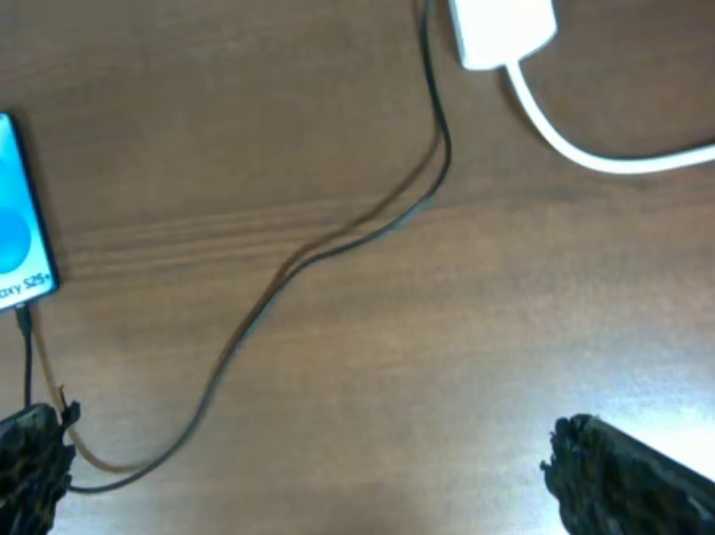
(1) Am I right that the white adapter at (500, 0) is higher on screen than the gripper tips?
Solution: Yes.
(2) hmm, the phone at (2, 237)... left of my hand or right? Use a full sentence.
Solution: The phone at (2, 237) lies to the gripper's left.
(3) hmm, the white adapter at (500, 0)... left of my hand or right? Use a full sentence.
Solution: The white adapter at (500, 0) lies to the gripper's right.
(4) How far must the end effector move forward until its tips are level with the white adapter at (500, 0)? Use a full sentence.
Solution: The forward distance from the fingertips along the tool axis to the white adapter at (500, 0) is 0.331m.
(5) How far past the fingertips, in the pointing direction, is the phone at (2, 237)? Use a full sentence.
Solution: Along the gripper's pointing direction, the phone at (2, 237) lies ahead of the fingertips by 0.316m.
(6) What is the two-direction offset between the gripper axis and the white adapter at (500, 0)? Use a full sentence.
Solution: To center the white adapter at (500, 0) on the tool axis, the gripper moves 0.128m right and 0.077m up.
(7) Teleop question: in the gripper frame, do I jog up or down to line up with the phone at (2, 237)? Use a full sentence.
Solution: In the gripper frame, the vertical direction toward the phone at (2, 237) is down.
